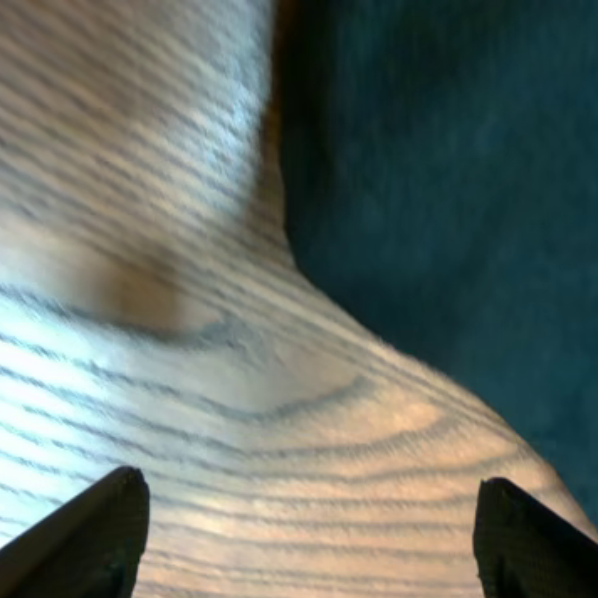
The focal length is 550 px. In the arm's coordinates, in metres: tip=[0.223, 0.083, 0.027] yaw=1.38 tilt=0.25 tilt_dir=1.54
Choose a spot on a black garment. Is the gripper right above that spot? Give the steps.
Black garment: at (566, 160)
Where the gripper would land: (271, 378)
Offset right in the picture ≈ 0.067 m
Offset up in the picture ≈ 0.050 m
Picture right, in the arm's axes = (cos(yaw), sin(yaw)) = (cos(1.38), sin(1.38)) = (0.190, 0.982)
Picture up, in the arm's axes = (-sin(yaw), cos(yaw)) = (-0.982, 0.190)
Move = offset right × picture right + offset up × picture up = 0.067 × (0.190, 0.982) + 0.050 × (-0.982, 0.190) = (-0.036, 0.075) m
Target = tip + move = (0.223, 0.083) + (-0.036, 0.075) = (0.187, 0.158) m
Distance to move = √((-0.036)² + 0.075²) = 0.083 m
Lined up (within 0.02 m)? 0.083 ≥ 0.02, so no
